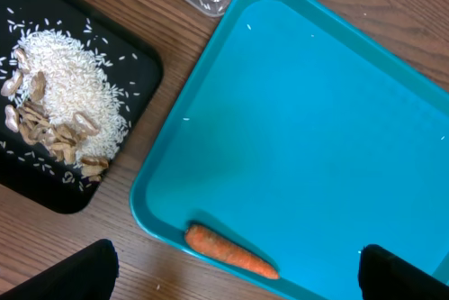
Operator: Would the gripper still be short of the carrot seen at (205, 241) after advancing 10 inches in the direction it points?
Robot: no
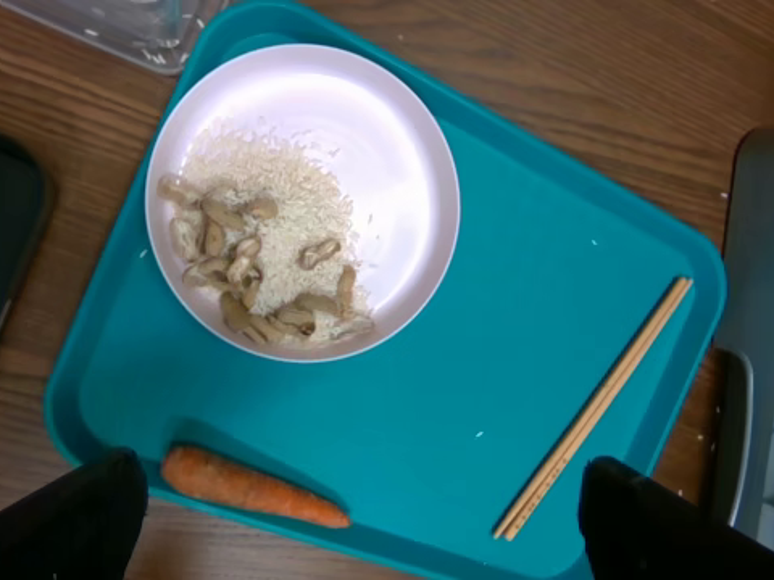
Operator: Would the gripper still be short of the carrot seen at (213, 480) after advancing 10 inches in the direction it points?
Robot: no
